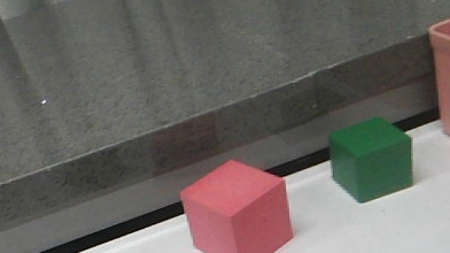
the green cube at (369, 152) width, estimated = 68mm
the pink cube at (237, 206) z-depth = 426mm
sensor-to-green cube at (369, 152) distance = 459mm
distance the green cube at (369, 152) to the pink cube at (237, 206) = 124mm
